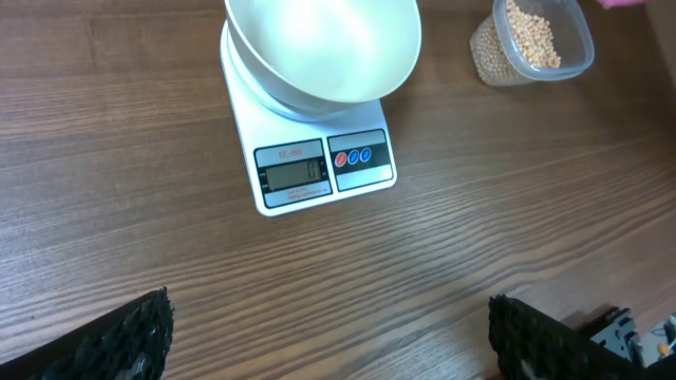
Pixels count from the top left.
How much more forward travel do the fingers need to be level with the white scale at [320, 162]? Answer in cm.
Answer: 23.6 cm
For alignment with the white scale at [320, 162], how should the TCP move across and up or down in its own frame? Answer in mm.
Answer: 17 mm to the left, then 48 mm down
